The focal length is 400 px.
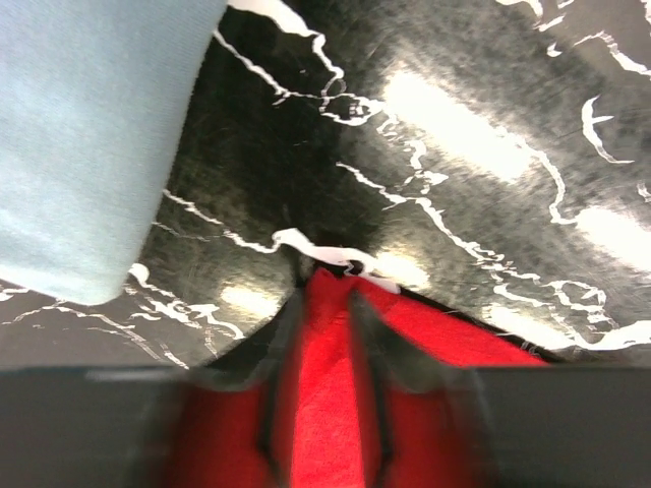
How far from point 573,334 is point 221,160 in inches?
6.17

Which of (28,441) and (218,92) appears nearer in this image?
(28,441)

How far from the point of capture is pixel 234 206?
0.130m

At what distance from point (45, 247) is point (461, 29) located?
0.128 metres

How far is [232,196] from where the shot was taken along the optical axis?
128 millimetres

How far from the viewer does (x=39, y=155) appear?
0.314ft

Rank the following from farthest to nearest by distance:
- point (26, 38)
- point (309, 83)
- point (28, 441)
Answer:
point (309, 83)
point (26, 38)
point (28, 441)

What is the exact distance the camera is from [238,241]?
0.451 ft

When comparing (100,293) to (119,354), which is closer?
(100,293)

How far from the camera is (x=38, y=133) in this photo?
0.093 meters

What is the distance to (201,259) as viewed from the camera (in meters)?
0.141

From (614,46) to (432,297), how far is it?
3.74 inches

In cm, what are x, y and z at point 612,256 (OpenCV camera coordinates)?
(10.4, 0.3, 14.5)

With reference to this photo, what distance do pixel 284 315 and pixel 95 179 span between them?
0.204 ft

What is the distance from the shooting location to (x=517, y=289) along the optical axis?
0.499 feet

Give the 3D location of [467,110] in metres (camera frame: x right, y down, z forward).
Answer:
(0.040, -0.040, 0.115)

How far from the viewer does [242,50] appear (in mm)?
105

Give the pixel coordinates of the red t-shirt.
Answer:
(327, 386)
